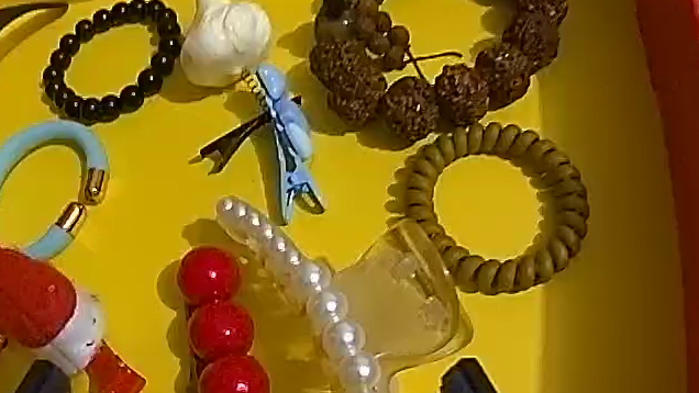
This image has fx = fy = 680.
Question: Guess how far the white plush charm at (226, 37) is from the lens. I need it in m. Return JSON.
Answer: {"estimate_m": 0.232}

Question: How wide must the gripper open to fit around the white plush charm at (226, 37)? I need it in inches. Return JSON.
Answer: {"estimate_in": 1.2}

